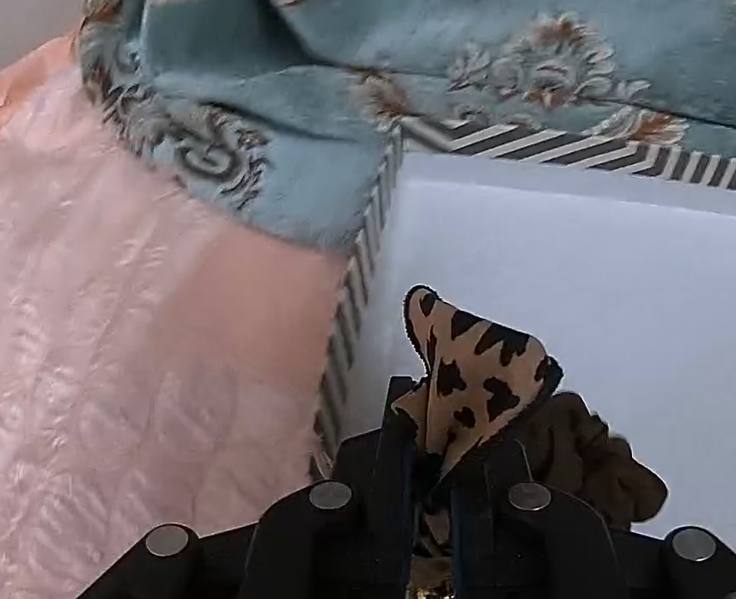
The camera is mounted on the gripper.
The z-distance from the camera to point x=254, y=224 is 24.1 cm.
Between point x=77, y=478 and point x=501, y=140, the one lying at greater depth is point x=501, y=140.
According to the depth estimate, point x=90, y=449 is 16.6 cm from the camera.
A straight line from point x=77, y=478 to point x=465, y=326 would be 14.7 cm long.
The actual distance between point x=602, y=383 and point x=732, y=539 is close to 8.0 cm.
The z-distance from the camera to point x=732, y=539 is 14.1 cm.
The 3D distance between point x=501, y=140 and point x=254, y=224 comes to 11.9 cm.
